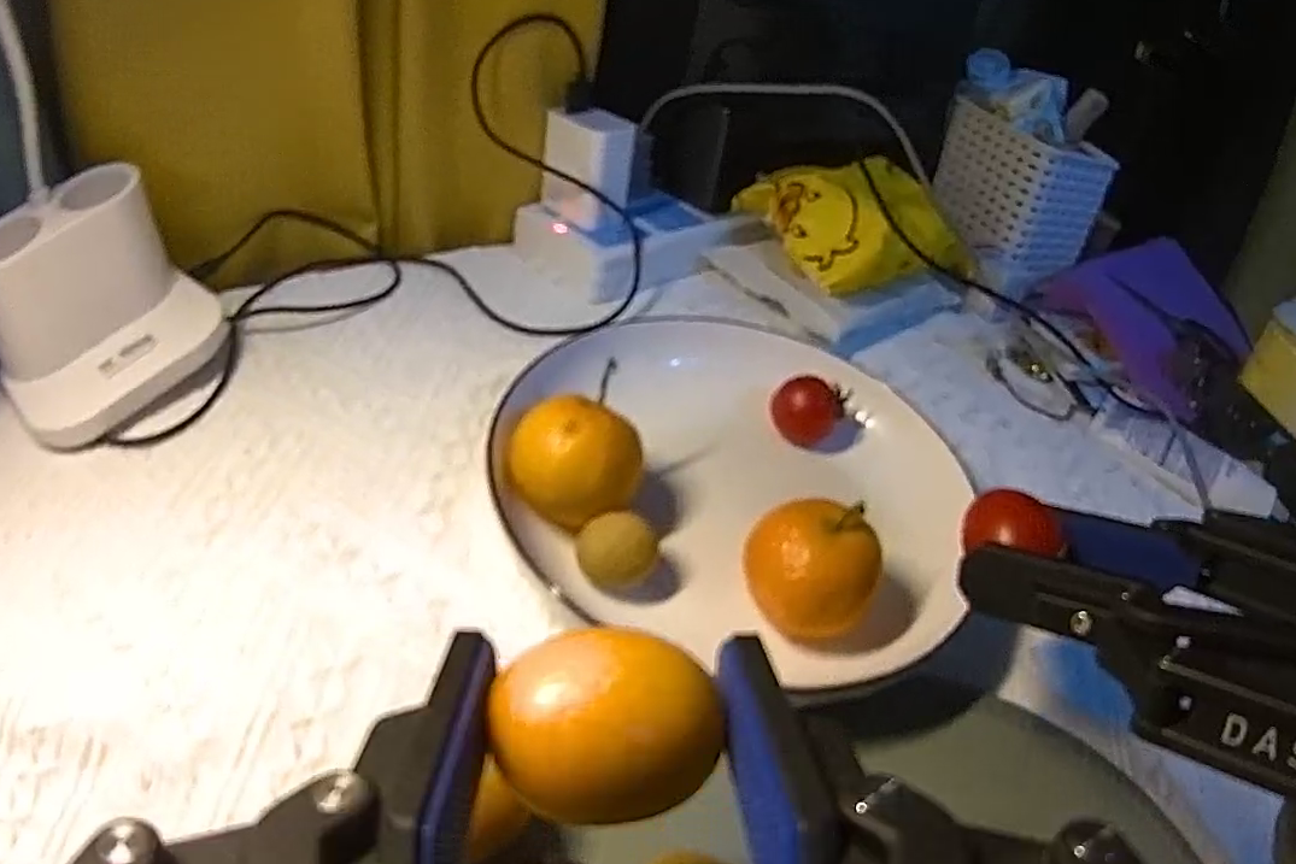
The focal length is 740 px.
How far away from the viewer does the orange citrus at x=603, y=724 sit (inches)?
3.9 inches
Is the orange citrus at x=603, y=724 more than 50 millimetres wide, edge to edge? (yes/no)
No
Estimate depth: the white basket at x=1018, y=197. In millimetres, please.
402 millimetres
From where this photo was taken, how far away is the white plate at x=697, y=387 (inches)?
12.0 inches
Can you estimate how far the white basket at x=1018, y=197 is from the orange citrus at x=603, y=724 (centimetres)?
45.9 centimetres
